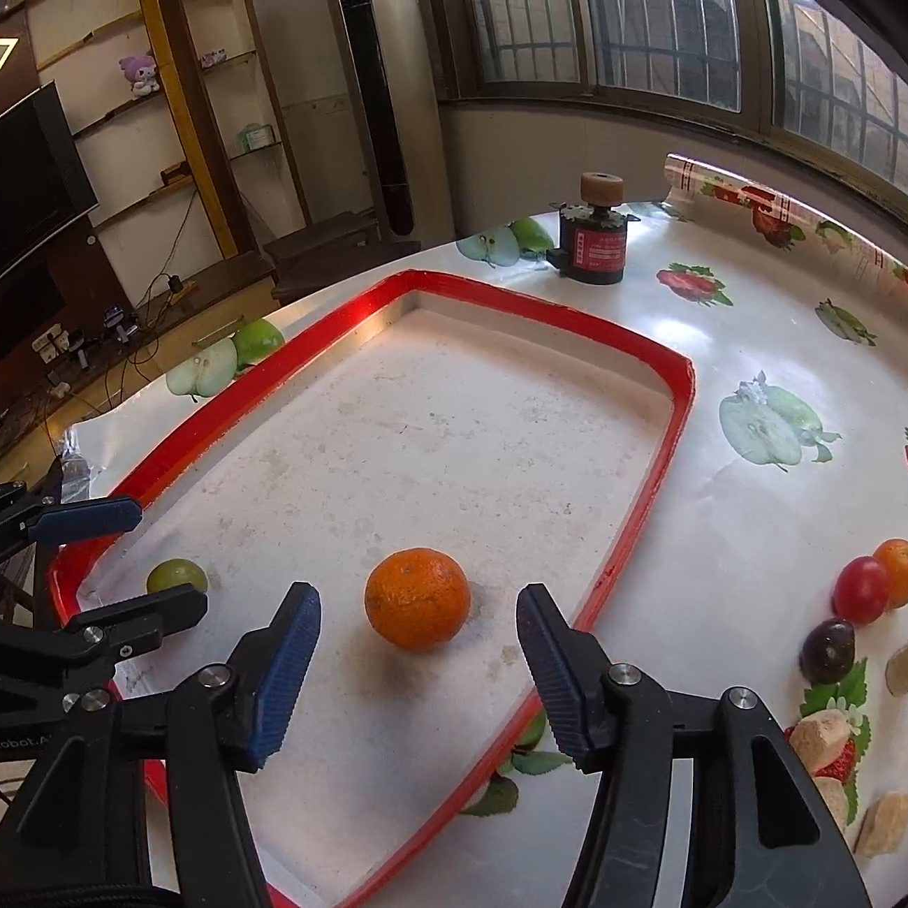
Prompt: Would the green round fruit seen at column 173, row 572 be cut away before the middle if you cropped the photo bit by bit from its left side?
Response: Yes

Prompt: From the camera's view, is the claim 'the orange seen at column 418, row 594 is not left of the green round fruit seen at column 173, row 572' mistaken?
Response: No

